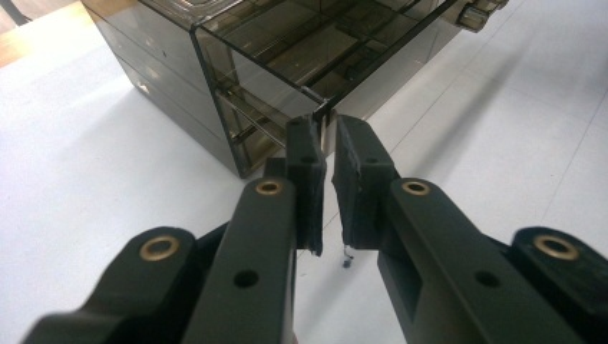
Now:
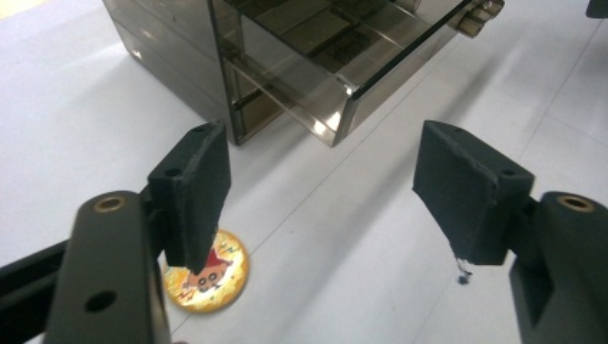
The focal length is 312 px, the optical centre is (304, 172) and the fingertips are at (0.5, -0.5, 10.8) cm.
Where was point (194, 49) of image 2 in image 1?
[187, 84]
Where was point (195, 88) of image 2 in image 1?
[196, 122]
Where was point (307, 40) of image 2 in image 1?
[311, 62]
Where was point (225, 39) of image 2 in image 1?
[219, 72]
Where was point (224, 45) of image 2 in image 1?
[216, 79]
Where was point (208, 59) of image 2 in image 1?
[202, 94]
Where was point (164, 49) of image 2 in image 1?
[162, 83]
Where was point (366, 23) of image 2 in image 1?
[374, 38]
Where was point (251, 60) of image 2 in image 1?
[247, 93]
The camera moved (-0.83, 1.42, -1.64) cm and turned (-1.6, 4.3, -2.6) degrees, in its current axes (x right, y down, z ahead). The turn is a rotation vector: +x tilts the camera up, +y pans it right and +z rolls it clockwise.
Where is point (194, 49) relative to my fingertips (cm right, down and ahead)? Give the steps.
Match in image 1: (187, 84)
Lens distortion: small
Corrected for the turn = (187, 84) rotated by (1.6, -4.3, 2.6) degrees = (163, 66)
Parallax in x = 163 - 194 = -31 px
Pixels from centre = 163 - 304 = -141 px
Depth = (focal length × move right - pixels from centre × move ahead) / parallax = (312 × (-0.83) - (-141) × (-1.64)) / (-31) = (-258.96 - 231.24) / (-31) = -490.2 / (-31) = 15.8 cm
Right of the camera = (x - centre x) × depth / focal length = (194 - 304) × 15.8 / 312 = -5.6 cm
Down from the camera = (y - centre y) × depth / focal length = (49 - 172) × 15.8 / 312 = -6.2 cm
From the fingertips = (right, down, depth) - fingertips = (-5.6, -6.2, 15.8) - (0.5, -0.5, 10.8) = (-6.1, -5.7, 5.0) cm
Would the fingertips close on that exact spot? no
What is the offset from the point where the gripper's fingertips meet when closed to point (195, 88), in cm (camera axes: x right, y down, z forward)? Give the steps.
Match in image 1: (196, 122)
Lens distortion: small
Corrected for the turn = (196, 122) rotated by (1.6, -4.3, 2.6) degrees = (171, 106)
Parallax in x = 171 - 195 = -24 px
Pixels from centre = 171 - 304 = -133 px
Depth = (focal length × move right - pixels from centre × move ahead) / parallax = (312 × (-0.83) - (-133) × (-1.64)) / (-24) = (-258.96 - 218.12) / (-24) = -477.08 / (-24) = 19.9 cm
Right of the camera = (x - centre x) × depth / focal length = (195 - 304) × 19.9 / 312 = -7.0 cm
Down from the camera = (y - centre y) × depth / focal length = (88 - 172) × 19.9 / 312 = -5.4 cm
From the fingertips = (right, down, depth) - fingertips = (-7.0, -5.4, 19.9) - (0.5, -0.5, 10.8) = (-7.5, -4.9, 9.1) cm
Would the fingertips close on that exact spot? no
